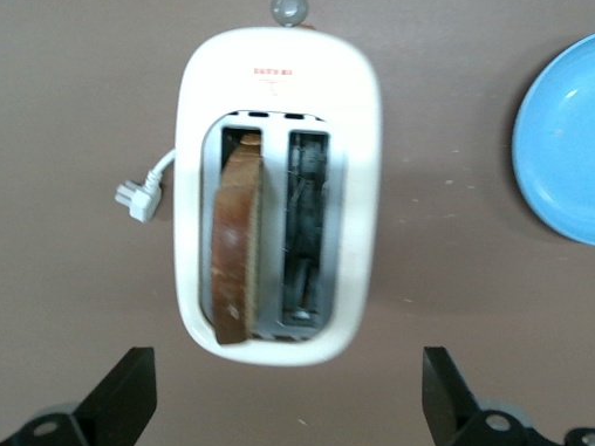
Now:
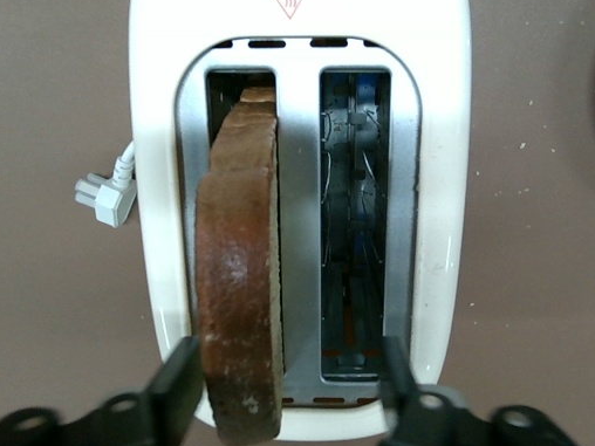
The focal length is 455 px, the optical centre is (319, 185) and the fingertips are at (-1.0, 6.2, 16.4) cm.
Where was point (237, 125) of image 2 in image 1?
[237, 160]
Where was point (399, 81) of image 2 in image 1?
[334, 141]
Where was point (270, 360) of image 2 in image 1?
[245, 287]
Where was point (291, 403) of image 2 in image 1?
[259, 337]
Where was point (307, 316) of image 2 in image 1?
[273, 282]
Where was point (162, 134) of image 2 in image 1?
[192, 163]
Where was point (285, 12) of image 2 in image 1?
[270, 98]
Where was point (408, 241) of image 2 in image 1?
[335, 236]
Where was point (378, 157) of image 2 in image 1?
[320, 185]
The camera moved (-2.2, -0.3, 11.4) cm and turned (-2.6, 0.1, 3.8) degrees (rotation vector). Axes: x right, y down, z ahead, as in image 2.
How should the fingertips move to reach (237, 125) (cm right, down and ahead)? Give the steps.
Match in image 1: (237, 160)
Lens distortion: small
Corrected for the turn = (237, 160) rotated by (2.6, -0.1, -3.8) degrees = (234, 145)
Parallax in y = 145 - 125 = 20 px
Pixels from centre = 145 - 185 = -40 px
Depth = (focal length * move down - pixels from centre * move ahead) / parallax = (455 * (-0.3) - (-40) * 11.4) / 20 = (-136.5 - (-456)) / 20 = 319.5 / 20 = 16.0 cm
Right of the camera = (x - centre x) * depth / focal length = (237 - 319) * 16.0 / 455 = -2.9 cm
Down from the camera = (y - centre y) * depth / focal length = (125 - 185) * 16.0 / 455 = -2.1 cm
Offset = (right, down, depth) - fingertips = (-2.9, -2.1, 16.0) - (-1.0, 6.2, 16.4) = (-1.9, -8.3, -0.4) cm
If I closed now, would that point be between the fingertips? no
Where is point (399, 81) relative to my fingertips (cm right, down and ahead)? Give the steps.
Match in image 1: (334, 141)
Lens distortion: small
Corrected for the turn = (334, 141) rotated by (2.6, -0.1, -3.8) degrees = (330, 119)
Parallax in x = 330 - 399 = -69 px
Pixels from centre = 330 - 319 = 11 px
Depth = (focal length * move right - pixels from centre * move ahead) / parallax = (455 * (-2.2) - 11 * 11.4) / (-69) = (-1001 - 125.4) / (-69) = -1126.4 / (-69) = 16.3 cm
Right of the camera = (x - centre x) * depth / focal length = (399 - 319) * 16.3 / 455 = 2.9 cm
Down from the camera = (y - centre y) * depth / focal length = (81 - 185) * 16.3 / 455 = -3.7 cm
Offset = (right, down, depth) - fingertips = (2.9, -3.7, 16.3) - (-1.0, 6.2, 16.4) = (3.9, -9.9, -0.1) cm
If I closed now, would that point be between the fingertips? no
